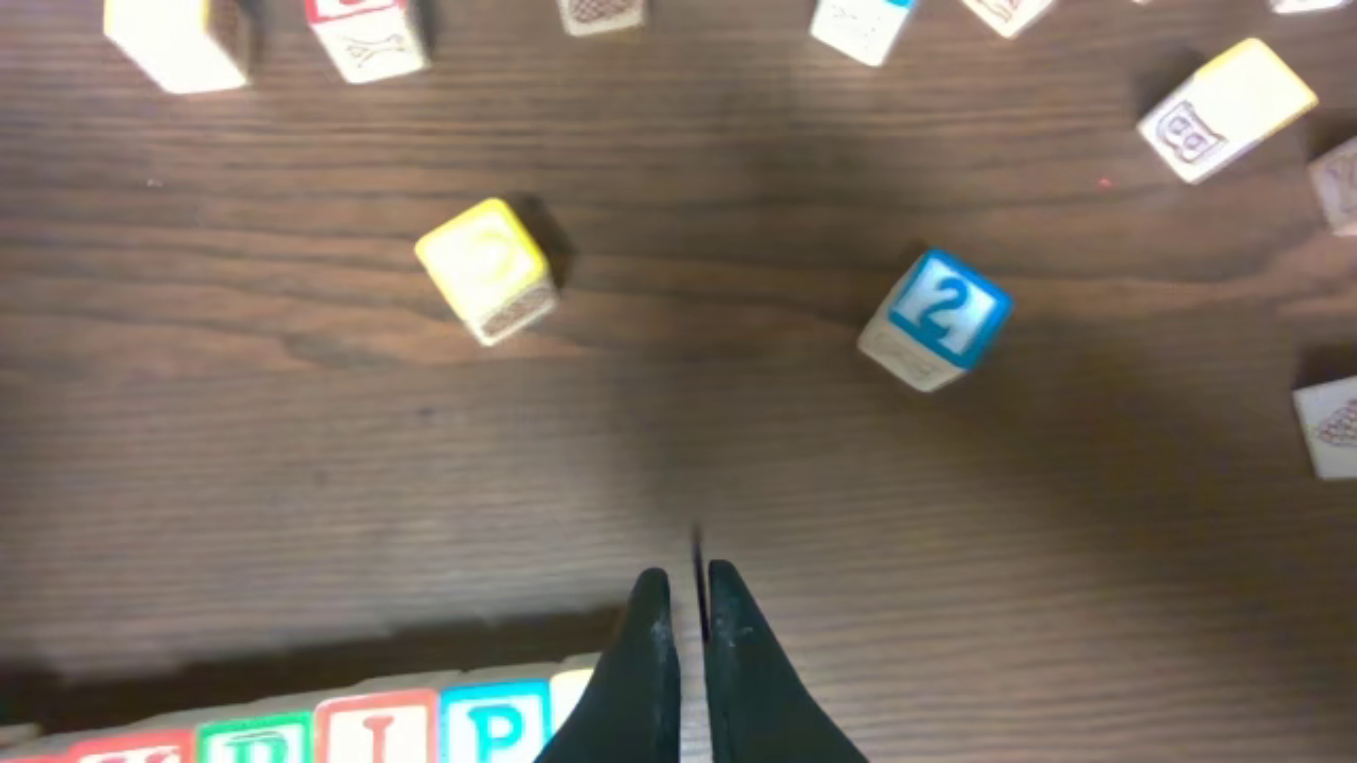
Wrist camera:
**Question:** If the pale-sided cube located at [940, 318] rolls and bumps the yellow-faced cube located at [478, 253], does the yellow-faced cube located at [478, 253] get pushed right or left as the camera sees it?
**Answer:** left

**Question:** Suppose a gust pushed the pale-sided cube located at [940, 318] rightward in the camera's view. Would that bring it nearer to the yellow-faced cube located at [478, 253] side to side?
**Answer:** no

